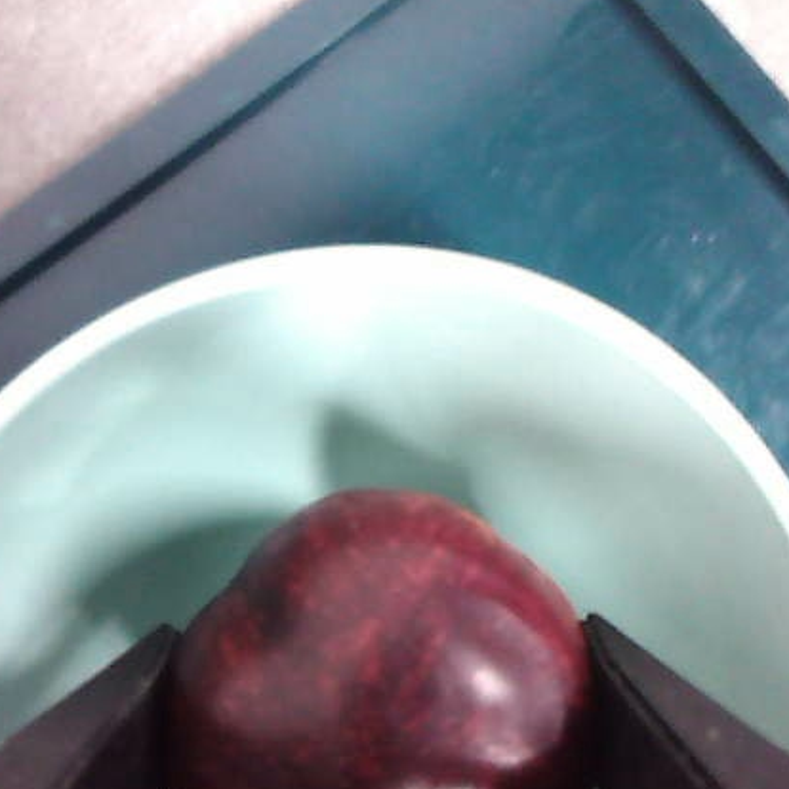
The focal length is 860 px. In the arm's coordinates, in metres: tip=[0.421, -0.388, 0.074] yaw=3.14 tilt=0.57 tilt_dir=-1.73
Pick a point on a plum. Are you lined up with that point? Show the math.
Plum: at (387, 694)
Spot straight below the gripper: (390, 645)
Offset right in the picture ≈ -0.003 m
Offset up in the picture ≈ -0.005 m
Picture right, in the arm's axes = (cos(yaw), sin(yaw)) = (cos(3.14), sin(3.14)) = (-1.000, 0.002)
Picture up, in the arm's axes = (-sin(yaw), cos(yaw)) = (-0.002, -1.000)
Move = offset right × picture right + offset up × picture up = -0.003 × (-1.000, 0.002) + (-0.005) × (-0.002, -1.000) = (0.003, 0.005) m
New position = tip + move = (0.421, -0.388) + (0.003, 0.005) = (0.424, -0.383) m
Distance to move = √(0.003² + 0.005²) = 0.006 m
Lined up (within 0.02 m)? 0.006 < 0.02, so yes
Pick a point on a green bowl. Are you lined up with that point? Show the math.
Green bowl: at (8, 492)
Spot straight below the gripper: (390, 645)
Offset right in the picture ≈ -0.050 m
Offset up in the picture ≈ 0.020 m
Picture right, in the arm's axes = (cos(yaw), sin(yaw)) = (cos(3.14), sin(3.14)) = (-1.000, 0.002)
Picture up, in the arm's axes = (-sin(yaw), cos(yaw)) = (-0.002, -1.000)
Move = offset right × picture right + offset up × picture up = -0.050 × (-1.000, 0.002) + 0.020 × (-0.002, -1.000) = (0.050, -0.020) m
New position = tip + move = (0.421, -0.388) + (0.050, -0.020) = (0.471, -0.408) m
Distance to move = √(0.050² + (-0.020)²) = 0.054 m
Lined up (within 0.02 m)? 0.054 ≥ 0.02, so no
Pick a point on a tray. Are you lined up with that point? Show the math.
Tray: at (673, 191)
Spot straight below the gripper: (390, 645)
Offset right in the picture ≈ 0.063 m
Offset up in the picture ≈ 0.089 m
Picture right, in the arm's axes = (cos(yaw), sin(yaw)) = (cos(3.14), sin(3.14)) = (-1.000, 0.002)
Picture up, in the arm's axes = (-sin(yaw), cos(yaw)) = (-0.002, -1.000)
Move = offset right × picture right + offset up × picture up = 0.063 × (-1.000, 0.002) + 0.089 × (-0.002, -1.000) = (-0.063, -0.089) m
New position = tip + move = (0.421, -0.388) + (-0.063, -0.089) = (0.358, -0.477) m
Distance to move = √((-0.063)² + (-0.089)²) = 0.109 m
Lined up (within 0.02 m)? 0.109 ≥ 0.02, so no
